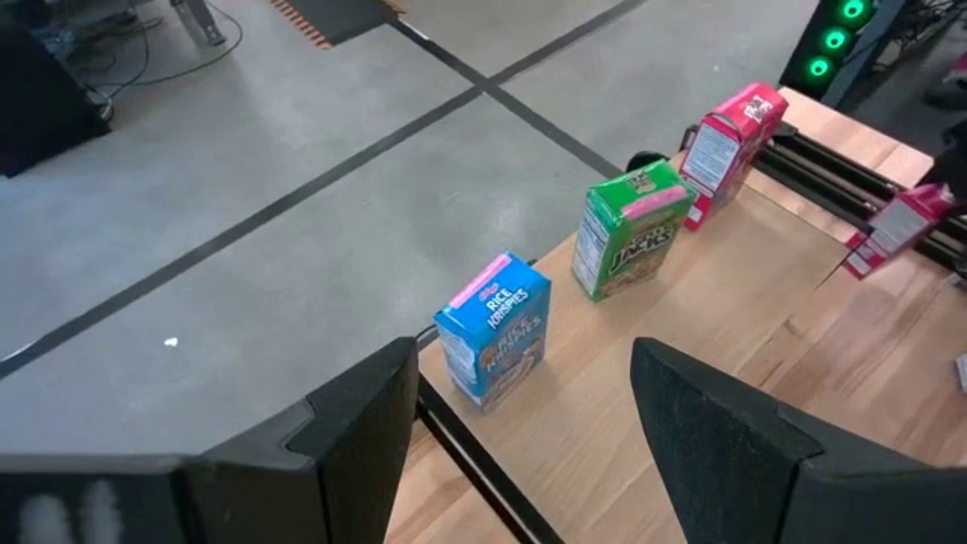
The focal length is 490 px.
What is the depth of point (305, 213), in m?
1.906
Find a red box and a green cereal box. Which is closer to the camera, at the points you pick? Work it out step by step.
Red box: pixel (904, 221), depth ≈ 51.1 cm
Green cereal box: pixel (636, 209), depth ≈ 36.1 cm
Compare the depths: 36.1 < 51.1
Closer: green cereal box
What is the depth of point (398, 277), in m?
1.725
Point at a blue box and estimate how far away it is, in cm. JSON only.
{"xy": [491, 322], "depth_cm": 31.1}
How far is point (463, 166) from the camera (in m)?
2.006
